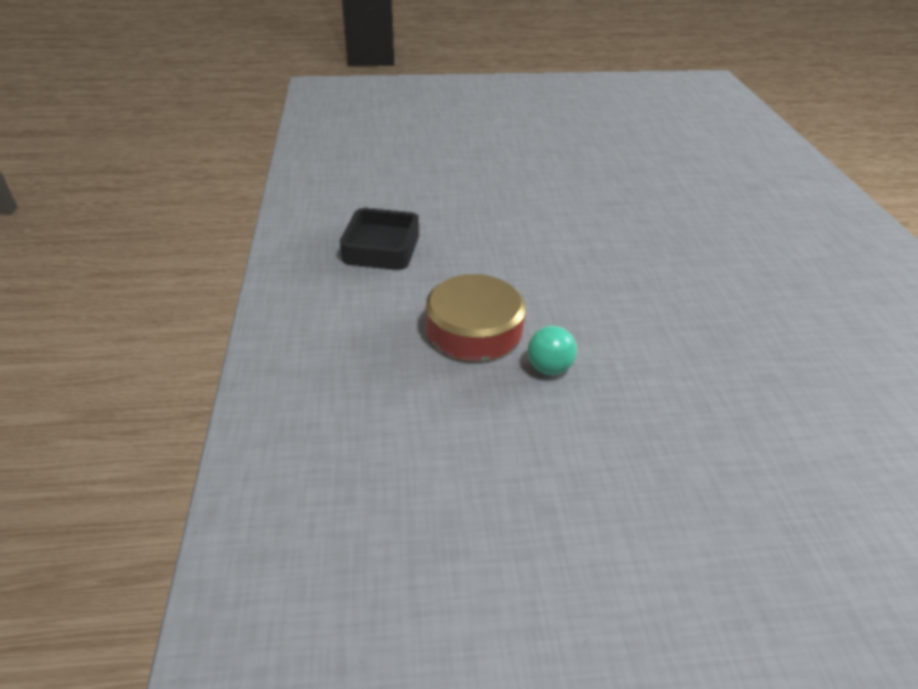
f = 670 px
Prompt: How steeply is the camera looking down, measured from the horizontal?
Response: About 41°.

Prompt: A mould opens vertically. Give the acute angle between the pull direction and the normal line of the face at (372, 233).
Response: About 0°.

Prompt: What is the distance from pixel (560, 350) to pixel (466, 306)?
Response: About 89 mm.

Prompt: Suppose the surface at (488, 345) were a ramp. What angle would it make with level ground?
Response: About 90°.

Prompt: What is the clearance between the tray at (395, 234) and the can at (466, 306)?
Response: About 73 mm.

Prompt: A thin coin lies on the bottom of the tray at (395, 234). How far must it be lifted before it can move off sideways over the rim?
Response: About 16 mm.

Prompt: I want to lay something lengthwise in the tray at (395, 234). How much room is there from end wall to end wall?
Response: About 63 mm.

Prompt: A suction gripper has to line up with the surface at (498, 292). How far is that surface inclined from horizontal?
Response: About 0°.

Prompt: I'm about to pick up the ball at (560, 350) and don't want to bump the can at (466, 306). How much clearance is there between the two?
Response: About 14 mm.

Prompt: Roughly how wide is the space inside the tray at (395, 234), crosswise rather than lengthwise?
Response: About 56 mm.

